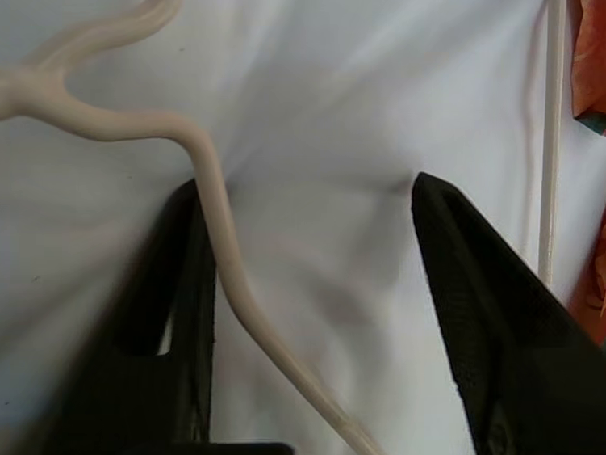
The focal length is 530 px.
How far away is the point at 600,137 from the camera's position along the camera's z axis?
17.9cm

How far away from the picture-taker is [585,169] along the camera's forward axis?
0.576ft

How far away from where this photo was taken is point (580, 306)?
184mm

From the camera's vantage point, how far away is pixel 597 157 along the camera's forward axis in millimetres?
180

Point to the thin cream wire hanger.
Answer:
[205, 166]
